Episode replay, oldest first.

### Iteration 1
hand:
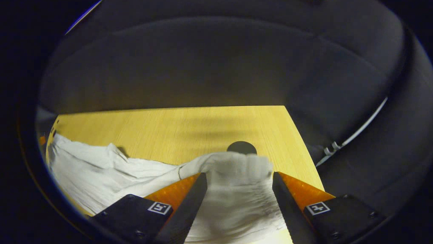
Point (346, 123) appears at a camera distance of 267 mm.
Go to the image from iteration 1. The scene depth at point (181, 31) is 154 mm.
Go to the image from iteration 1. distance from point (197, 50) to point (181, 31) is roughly 48 mm

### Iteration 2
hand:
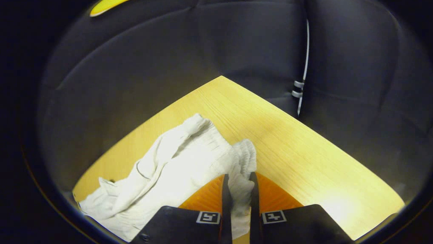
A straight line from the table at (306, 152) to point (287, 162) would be 30 mm long.
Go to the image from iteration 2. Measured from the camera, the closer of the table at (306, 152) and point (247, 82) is the table at (306, 152).
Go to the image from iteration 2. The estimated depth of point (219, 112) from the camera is 253 mm.

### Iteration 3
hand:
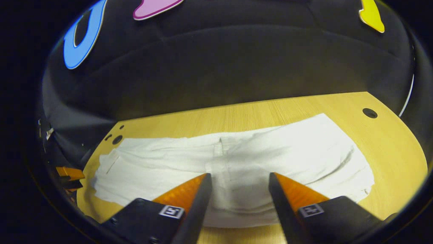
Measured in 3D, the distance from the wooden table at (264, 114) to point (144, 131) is 369 mm.
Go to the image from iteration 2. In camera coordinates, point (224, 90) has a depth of 308 mm.

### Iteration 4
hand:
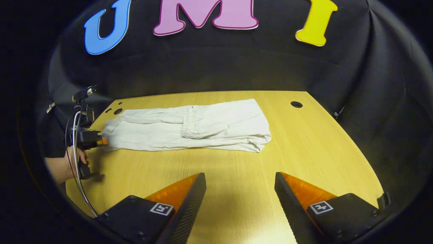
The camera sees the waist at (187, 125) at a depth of 443 mm.
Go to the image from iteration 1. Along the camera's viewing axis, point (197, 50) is 190 mm out.

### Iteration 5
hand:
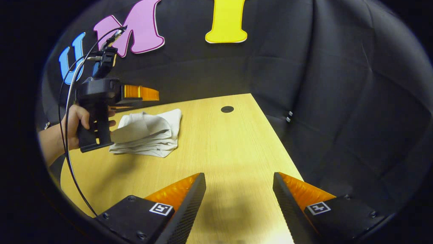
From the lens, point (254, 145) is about 401 mm away.
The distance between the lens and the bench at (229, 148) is 407 mm.
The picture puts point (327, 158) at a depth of 502 mm.
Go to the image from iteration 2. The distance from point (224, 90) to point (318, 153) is 245 mm.
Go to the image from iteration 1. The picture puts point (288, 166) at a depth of 210 mm.
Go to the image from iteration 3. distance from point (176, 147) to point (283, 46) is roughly 351 mm
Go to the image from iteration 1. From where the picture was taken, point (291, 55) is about 196 mm away.
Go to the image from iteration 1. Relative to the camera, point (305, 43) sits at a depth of 165 mm.
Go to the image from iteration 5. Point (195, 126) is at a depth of 517 mm.
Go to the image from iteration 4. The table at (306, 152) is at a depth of 334 mm.
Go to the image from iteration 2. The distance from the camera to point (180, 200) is 143 mm.
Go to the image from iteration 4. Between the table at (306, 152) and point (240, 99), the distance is 357 mm.
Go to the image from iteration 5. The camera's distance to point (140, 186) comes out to 314 mm.
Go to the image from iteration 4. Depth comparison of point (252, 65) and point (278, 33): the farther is point (252, 65).
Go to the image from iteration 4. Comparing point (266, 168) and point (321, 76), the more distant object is point (321, 76).
